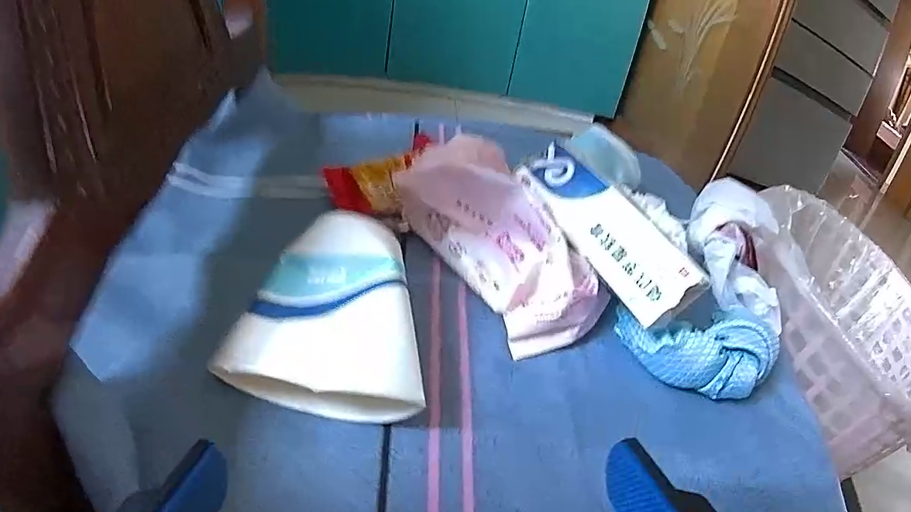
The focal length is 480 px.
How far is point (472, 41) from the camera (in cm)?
135.9
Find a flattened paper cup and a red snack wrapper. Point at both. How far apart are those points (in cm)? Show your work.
Flattened paper cup: pixel (330, 325), depth ≈ 19.9 cm
Red snack wrapper: pixel (369, 182), depth ≈ 28.9 cm
Difference across the image ≈ 8.7 cm
Depth difference = 28.9 - 19.9 = 9.0 cm
Total distance = √(difference across the image² + depth difference²) = √(8.7² + 9.0²) = 12.5 cm
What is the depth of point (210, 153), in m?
0.33
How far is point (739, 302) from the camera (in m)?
0.26
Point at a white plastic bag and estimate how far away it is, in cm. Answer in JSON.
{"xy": [733, 236], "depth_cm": 25.6}
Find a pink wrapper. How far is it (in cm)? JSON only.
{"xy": [500, 244], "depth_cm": 25.4}
